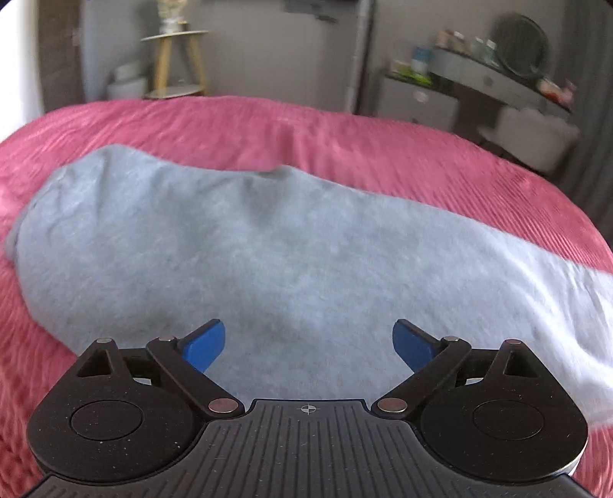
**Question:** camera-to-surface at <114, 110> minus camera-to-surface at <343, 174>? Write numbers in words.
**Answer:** Fourteen centimetres.

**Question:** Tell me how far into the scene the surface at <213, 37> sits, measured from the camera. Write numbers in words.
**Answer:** One hundred forty centimetres.

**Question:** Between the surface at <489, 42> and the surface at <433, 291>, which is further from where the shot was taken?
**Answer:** The surface at <489, 42>.

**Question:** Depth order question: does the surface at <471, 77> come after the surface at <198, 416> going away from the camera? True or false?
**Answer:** True.

